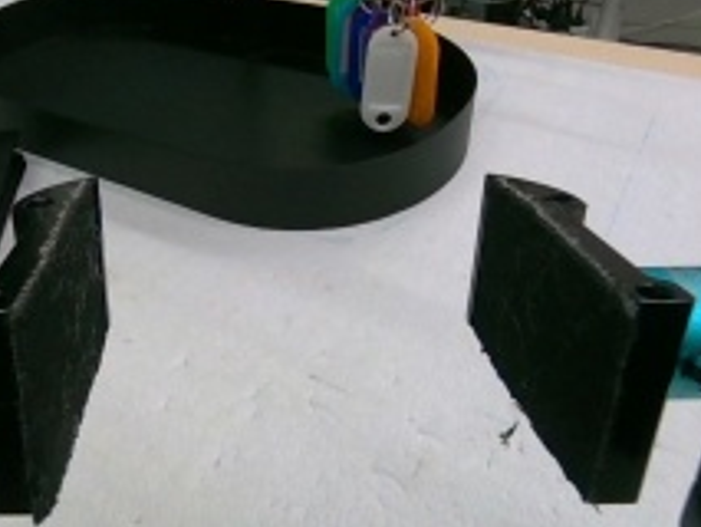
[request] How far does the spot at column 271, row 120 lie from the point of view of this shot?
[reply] 14.1 in from the camera.
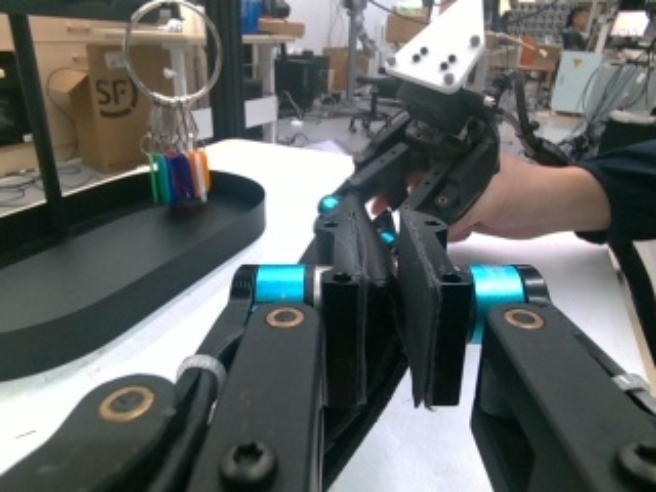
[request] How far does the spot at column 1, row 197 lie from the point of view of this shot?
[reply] 84.2 in from the camera.
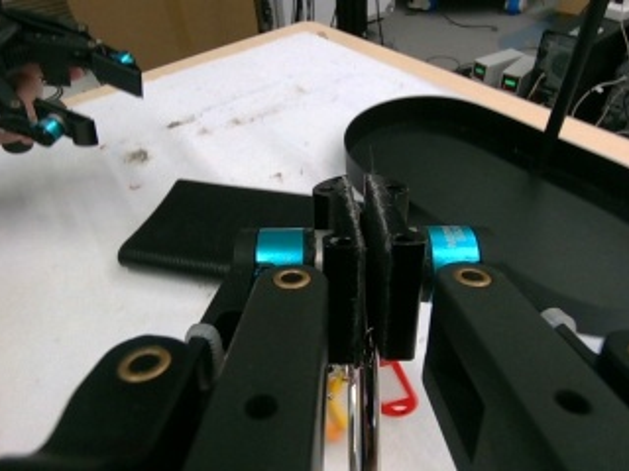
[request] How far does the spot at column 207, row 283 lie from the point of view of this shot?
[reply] 12.3 in from the camera.
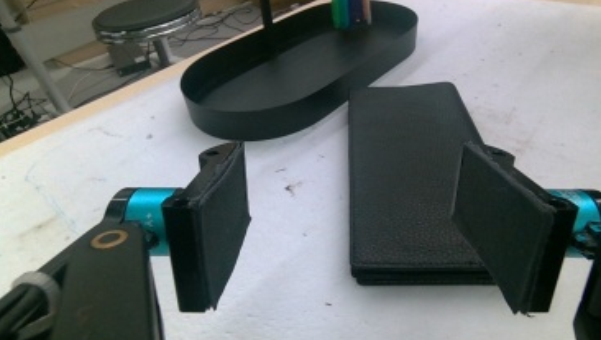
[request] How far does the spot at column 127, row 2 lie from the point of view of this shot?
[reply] 46.3 in from the camera.
